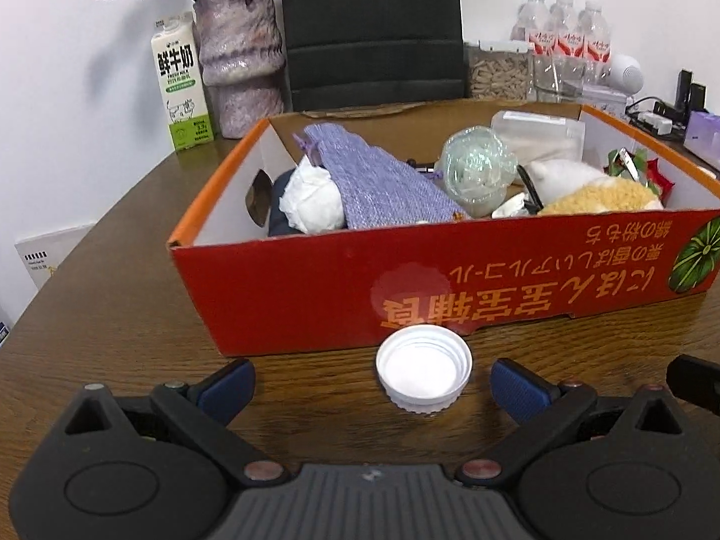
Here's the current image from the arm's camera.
If this photo were mirrored by mistake, on which side of the white bottle cap at pixel (423, 369) would the plush toy appear, right or left?
left
If I'm facing the camera, should I look to my left or right of the plush toy to find the white bottle cap at pixel (423, 369)?
right
Does the left half of the photo contain less or more of the red cardboard box at pixel (477, 280) than the right half?
less
